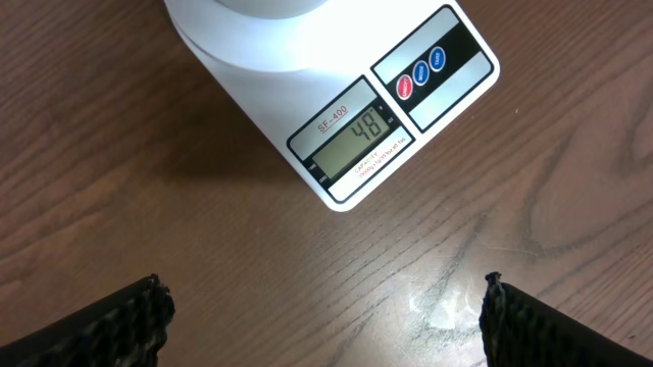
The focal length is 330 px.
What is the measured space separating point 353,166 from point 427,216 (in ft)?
0.219

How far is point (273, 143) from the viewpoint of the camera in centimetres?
21.2

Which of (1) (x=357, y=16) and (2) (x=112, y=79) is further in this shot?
(2) (x=112, y=79)

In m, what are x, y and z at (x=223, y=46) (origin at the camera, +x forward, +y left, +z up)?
(0.194, 0.062, 0.081)

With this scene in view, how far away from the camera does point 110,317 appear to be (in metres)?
0.073

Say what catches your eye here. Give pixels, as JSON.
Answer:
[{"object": "bowl", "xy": [245, 7]}]

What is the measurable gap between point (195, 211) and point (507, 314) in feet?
0.667

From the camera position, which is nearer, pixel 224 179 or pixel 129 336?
pixel 129 336

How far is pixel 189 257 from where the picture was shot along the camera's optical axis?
232 millimetres

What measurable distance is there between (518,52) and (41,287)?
1.241 ft

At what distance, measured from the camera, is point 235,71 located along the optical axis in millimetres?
208

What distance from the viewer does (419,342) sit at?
0.237m

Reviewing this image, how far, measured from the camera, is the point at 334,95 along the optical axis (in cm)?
21.3

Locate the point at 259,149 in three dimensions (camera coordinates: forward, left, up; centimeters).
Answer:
(23.4, 4.9, 2.4)

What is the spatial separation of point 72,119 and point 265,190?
14.4 cm

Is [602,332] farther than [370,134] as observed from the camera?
Yes

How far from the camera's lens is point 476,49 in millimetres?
220

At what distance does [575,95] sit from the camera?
24.0cm
